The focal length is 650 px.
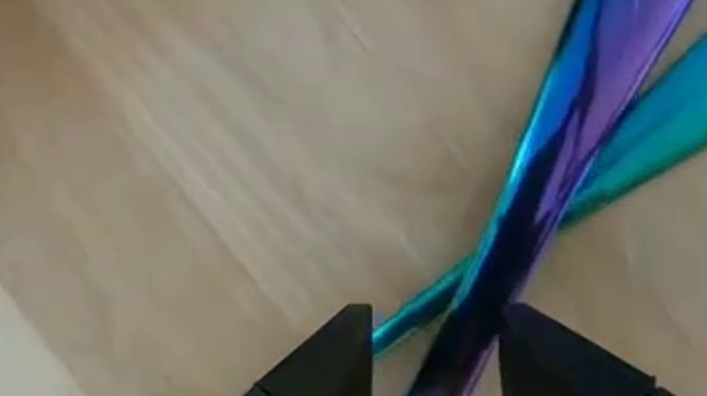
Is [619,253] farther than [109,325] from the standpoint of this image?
No

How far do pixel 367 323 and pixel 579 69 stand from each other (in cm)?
5.9

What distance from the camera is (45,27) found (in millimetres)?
144

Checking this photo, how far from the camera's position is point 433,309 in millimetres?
123

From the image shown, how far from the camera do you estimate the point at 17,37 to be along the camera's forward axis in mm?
146

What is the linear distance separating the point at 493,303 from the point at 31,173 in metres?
0.10

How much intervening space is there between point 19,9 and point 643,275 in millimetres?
141

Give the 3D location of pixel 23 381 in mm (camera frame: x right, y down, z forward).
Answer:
(-76, 42, 151)

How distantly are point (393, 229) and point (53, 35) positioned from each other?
8.5cm

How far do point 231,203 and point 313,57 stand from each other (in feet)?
0.11

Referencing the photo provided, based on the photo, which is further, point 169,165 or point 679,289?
point 169,165

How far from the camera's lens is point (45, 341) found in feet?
0.49

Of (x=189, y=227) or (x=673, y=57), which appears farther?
(x=189, y=227)

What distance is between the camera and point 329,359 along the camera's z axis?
0.08m

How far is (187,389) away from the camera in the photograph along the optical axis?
14.0 centimetres

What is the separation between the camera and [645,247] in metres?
0.12

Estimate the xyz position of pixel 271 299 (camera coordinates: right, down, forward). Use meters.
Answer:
(-0.017, 0.021, 0.135)

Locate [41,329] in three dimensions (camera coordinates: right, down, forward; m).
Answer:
(-0.070, 0.030, 0.149)

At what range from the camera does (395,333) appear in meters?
0.12

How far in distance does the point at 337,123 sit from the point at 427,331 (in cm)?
4.4

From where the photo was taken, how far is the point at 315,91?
130mm
